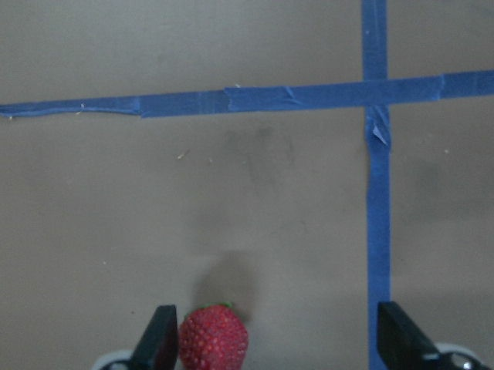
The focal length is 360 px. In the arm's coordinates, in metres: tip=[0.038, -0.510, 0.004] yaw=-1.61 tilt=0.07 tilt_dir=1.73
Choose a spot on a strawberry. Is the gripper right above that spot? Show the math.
Strawberry: at (213, 335)
Spot straight below the gripper: (275, 306)
Offset right in the image ≈ -0.025 m
Offset up in the image ≈ -0.002 m
Image right, in the arm's axes = (cos(yaw), sin(yaw)) = (cos(-1.61), sin(-1.61)) = (-0.039, -0.999)
Image up, in the arm's axes = (-sin(yaw), cos(yaw)) = (0.999, -0.039)
Move = offset right × image right + offset up × image up = -0.025 × (-0.039, -0.999) + (-0.002) × (0.999, -0.039) = (-0.001, 0.025) m
New position = tip + move = (0.038, -0.510) + (-0.001, 0.025) = (0.037, -0.485) m
Distance to move = √((-0.001)² + 0.025²) = 0.025 m
Lined up (within 0.02 m)? 0.025 ≥ 0.02, so no
